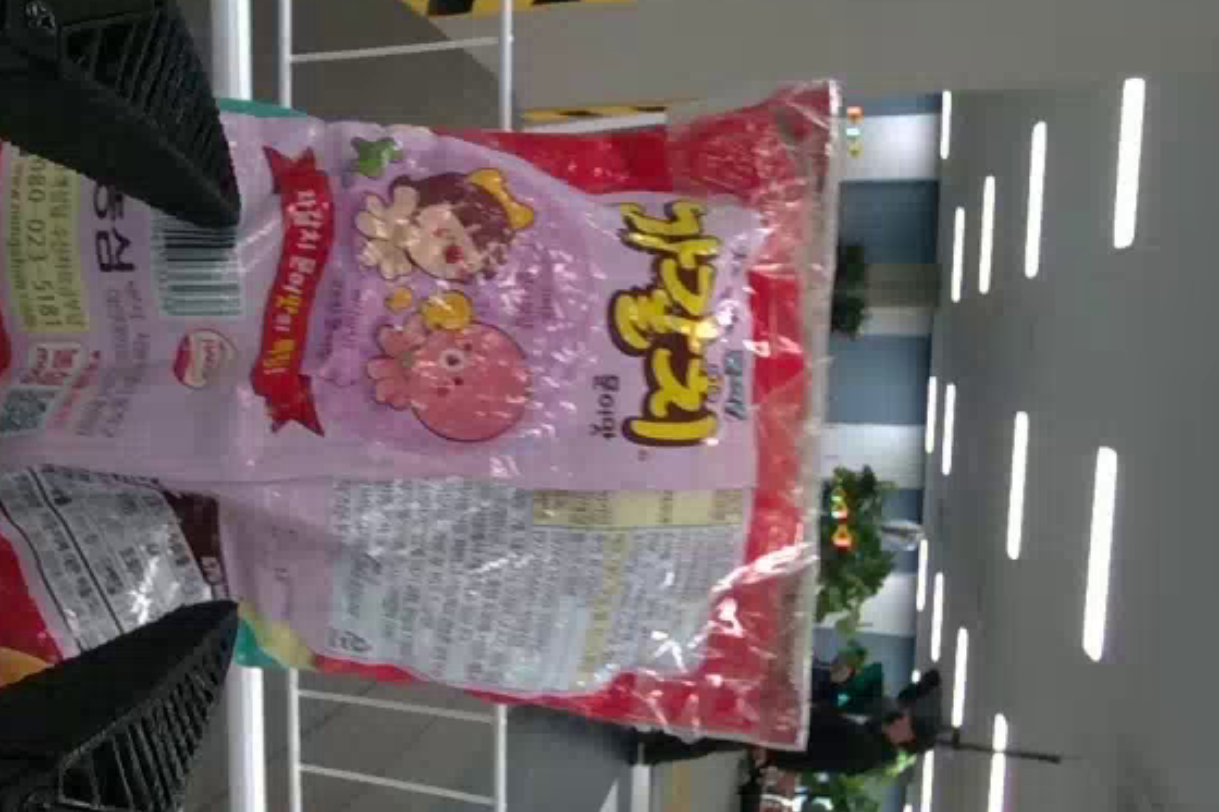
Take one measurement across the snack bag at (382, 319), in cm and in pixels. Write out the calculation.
Actual span ≈ 13.0 cm
Endpoints: (370, 672), (389, 126)
Apparent span = √((389 - 370)² + (672 - 126)²) = 546 px
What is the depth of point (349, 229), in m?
0.19
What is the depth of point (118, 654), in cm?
14.7
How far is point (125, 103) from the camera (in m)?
0.13
